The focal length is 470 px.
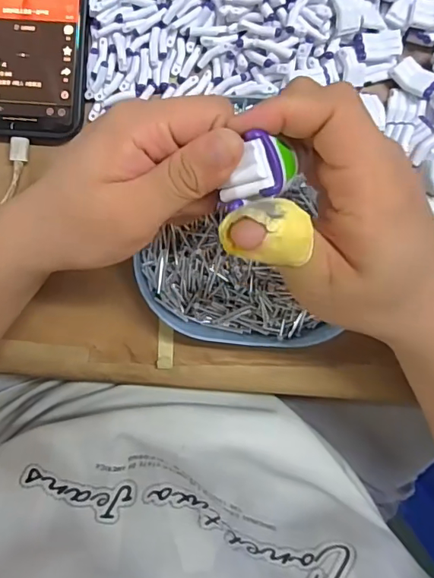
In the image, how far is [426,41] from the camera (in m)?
0.286

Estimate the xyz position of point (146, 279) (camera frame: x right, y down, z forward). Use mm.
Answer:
(-44, -7, 288)

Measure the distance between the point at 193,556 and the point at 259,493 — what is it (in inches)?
3.20

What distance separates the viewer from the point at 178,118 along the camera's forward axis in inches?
7.19

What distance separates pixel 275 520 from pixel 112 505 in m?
0.095

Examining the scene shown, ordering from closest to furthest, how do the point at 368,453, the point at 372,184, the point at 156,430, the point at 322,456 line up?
the point at 372,184
the point at 156,430
the point at 322,456
the point at 368,453

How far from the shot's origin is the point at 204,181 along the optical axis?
0.184 m

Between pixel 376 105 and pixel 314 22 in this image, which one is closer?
pixel 314 22

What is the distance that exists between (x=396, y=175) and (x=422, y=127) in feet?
0.444

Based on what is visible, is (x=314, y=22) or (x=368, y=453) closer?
(x=314, y=22)

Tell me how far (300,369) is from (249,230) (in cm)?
19.5

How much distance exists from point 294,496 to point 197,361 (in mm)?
99

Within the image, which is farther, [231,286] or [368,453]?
[368,453]

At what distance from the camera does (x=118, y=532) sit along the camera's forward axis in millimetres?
268

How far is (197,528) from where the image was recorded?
0.859ft

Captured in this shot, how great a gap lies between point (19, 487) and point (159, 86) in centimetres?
24.6

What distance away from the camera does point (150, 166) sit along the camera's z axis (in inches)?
7.41

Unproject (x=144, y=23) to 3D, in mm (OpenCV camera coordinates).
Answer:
(-44, -165, 268)

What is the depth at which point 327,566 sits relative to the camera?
0.279 metres

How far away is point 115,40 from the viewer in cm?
26.8

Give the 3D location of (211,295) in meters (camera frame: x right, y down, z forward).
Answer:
(-0.005, 0.002, 0.303)

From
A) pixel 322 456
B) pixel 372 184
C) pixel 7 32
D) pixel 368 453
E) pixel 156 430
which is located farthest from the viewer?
pixel 368 453

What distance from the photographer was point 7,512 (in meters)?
0.252
